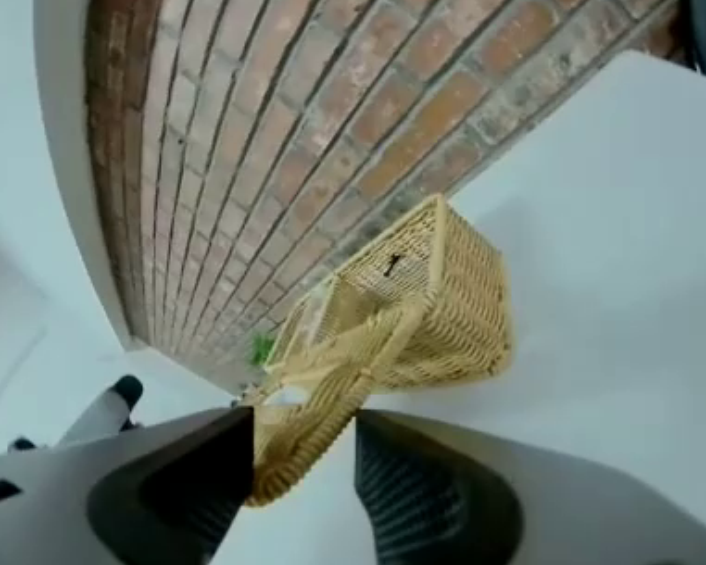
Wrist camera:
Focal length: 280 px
The distance between the camera and the point at (206,391) comes out to 186 cm.
From the viewpoint of this photo, the point at (440,82) is 29 cm away.
Relative to the camera, the point at (349,84) sits at a depth of 32 cm.
The camera is separated from the point at (545,310) by 19 cm.
